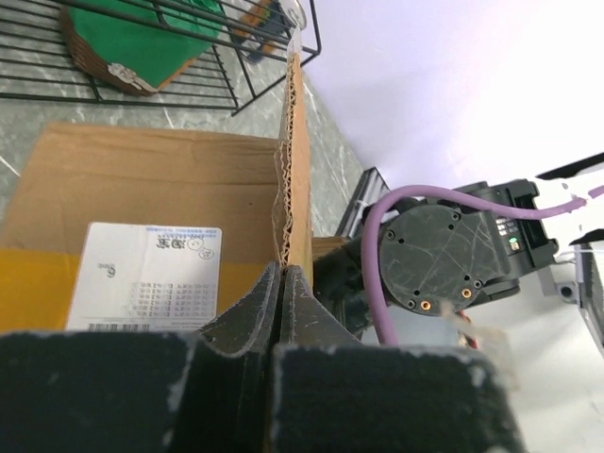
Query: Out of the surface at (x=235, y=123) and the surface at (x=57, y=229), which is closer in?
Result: the surface at (x=57, y=229)
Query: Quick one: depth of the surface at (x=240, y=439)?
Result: approximately 6.4 cm
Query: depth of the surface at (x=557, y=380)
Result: approximately 103.1 cm
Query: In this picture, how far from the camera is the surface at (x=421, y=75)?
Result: approximately 75.0 cm
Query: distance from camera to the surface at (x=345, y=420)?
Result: approximately 3.0 cm
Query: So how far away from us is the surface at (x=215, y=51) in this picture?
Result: approximately 54.8 cm
